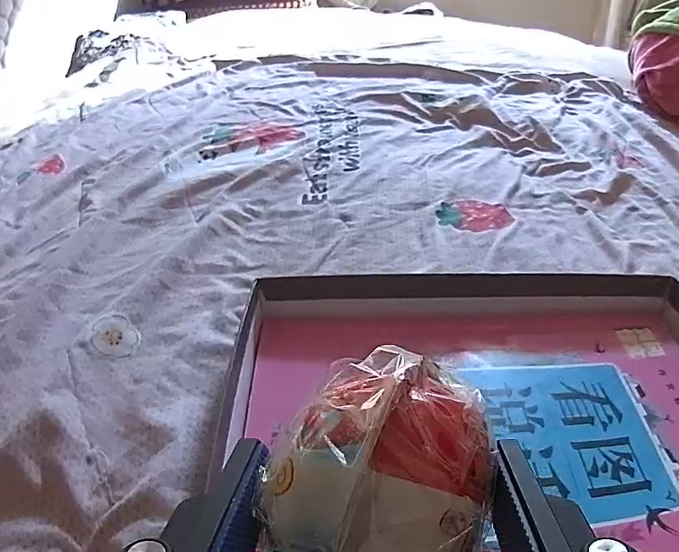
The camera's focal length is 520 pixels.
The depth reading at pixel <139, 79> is 78.3 cm.
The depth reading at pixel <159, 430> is 26.4 cm.
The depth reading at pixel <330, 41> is 106.7 cm.
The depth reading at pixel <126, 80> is 77.2 cm.
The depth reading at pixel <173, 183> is 49.1 cm.
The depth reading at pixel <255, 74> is 81.3 cm.
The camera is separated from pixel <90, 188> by 48.4 cm.
